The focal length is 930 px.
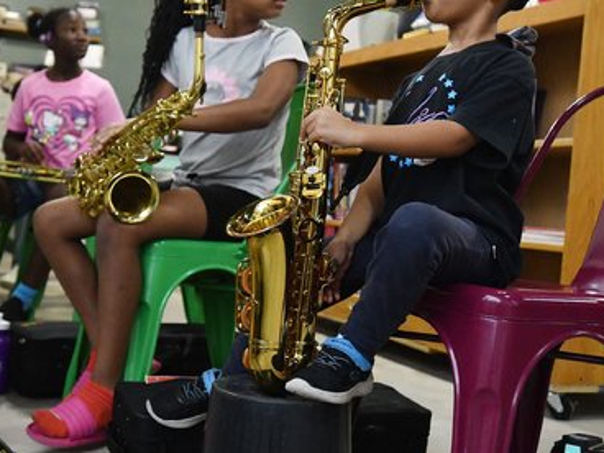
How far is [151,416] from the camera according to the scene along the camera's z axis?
74.3 inches

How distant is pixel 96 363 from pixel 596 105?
171 centimetres

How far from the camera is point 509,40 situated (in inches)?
69.6

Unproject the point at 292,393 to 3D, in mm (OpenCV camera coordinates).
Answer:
(-15, 267, 1488)

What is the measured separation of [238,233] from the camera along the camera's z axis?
1603 millimetres

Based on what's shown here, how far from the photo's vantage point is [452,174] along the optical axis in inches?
66.1

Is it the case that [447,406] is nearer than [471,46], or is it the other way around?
[471,46]

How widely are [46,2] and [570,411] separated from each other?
8.24 m

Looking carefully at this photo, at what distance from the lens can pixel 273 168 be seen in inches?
96.0

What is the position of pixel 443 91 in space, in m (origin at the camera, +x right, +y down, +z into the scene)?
(0.26, -0.25, 1.73)

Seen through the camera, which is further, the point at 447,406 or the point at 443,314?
the point at 447,406

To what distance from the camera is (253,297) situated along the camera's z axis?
64.9 inches

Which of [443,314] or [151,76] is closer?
[443,314]

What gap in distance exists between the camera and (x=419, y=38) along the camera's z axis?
3.78m

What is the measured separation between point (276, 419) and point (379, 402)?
709 millimetres

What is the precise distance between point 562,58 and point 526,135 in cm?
201

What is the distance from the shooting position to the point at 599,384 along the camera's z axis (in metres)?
2.91

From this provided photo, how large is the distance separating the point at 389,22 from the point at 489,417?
3257 millimetres

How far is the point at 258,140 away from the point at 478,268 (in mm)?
965

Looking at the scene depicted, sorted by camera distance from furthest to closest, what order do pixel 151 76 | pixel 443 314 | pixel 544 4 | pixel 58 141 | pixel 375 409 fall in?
pixel 58 141 → pixel 544 4 → pixel 151 76 → pixel 375 409 → pixel 443 314

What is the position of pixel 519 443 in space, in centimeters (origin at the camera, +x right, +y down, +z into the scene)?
(44, 44, 188)

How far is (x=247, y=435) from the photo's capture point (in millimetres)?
1479

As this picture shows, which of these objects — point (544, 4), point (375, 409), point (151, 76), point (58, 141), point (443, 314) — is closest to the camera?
point (443, 314)
